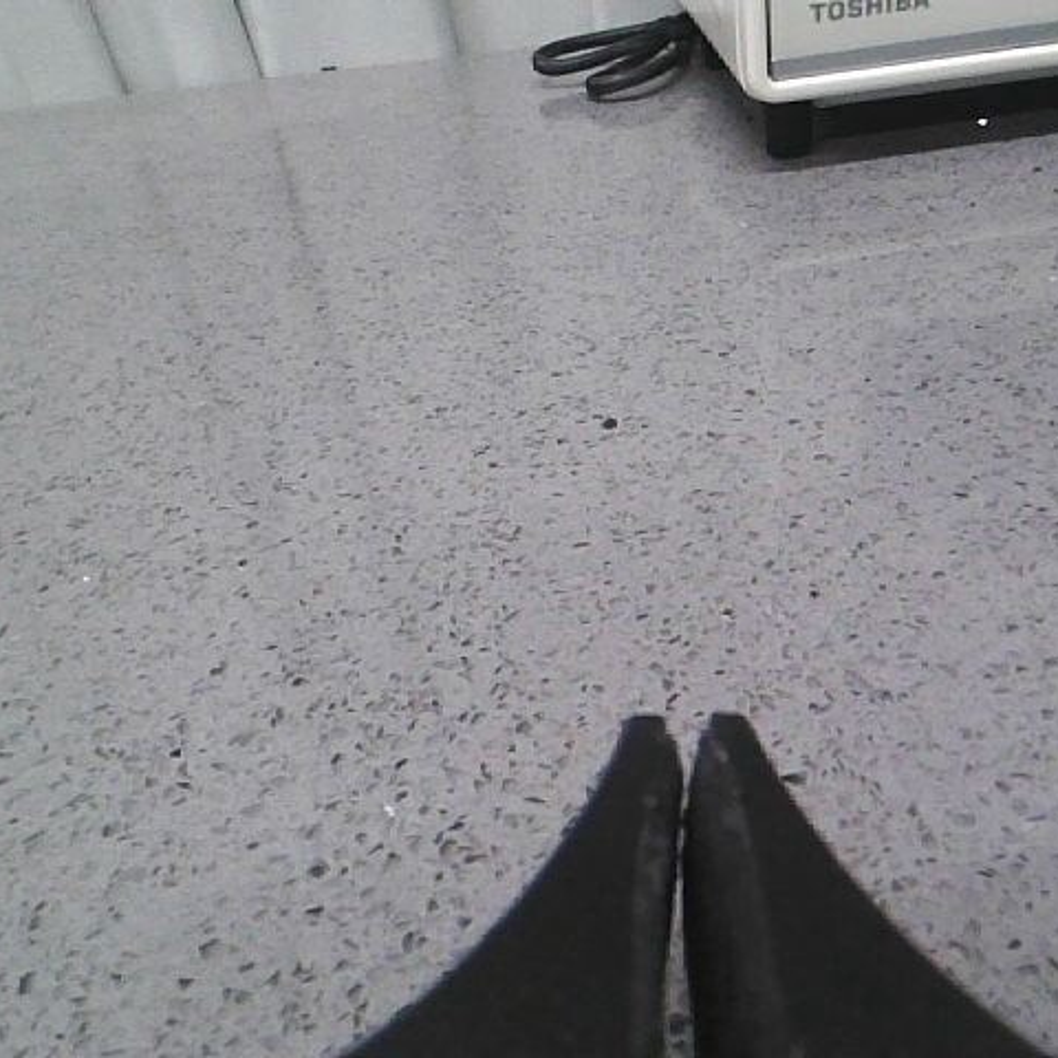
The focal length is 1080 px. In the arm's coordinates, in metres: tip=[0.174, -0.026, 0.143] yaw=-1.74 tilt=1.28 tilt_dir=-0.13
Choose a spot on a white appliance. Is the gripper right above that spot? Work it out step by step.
White appliance: at (799, 54)
Going straight down, the gripper lands at: (705, 1000)
Error right in the image ≈ 0.037 m
Error up in the image ≈ 0.306 m
Image right, in the arm's axes = (cos(yaw), sin(yaw)) = (cos(-1.74), sin(-1.74)) = (-0.168, -0.986)
Image up, in the arm's axes = (-sin(yaw), cos(yaw)) = (0.986, -0.168)
Move = error right * image right + error up * image up = 0.037 * (-0.168, -0.986) + 0.306 * (0.986, -0.168) = (0.295, -0.088) m
New position = tip + move = (0.174, -0.026) + (0.295, -0.088) = (0.469, -0.114) m
Length of the move = sqrt(0.295^2 + (-0.088)^2) = 0.308 m
Lined up (within 0.02 m)? 0.308 >= 0.02, so no
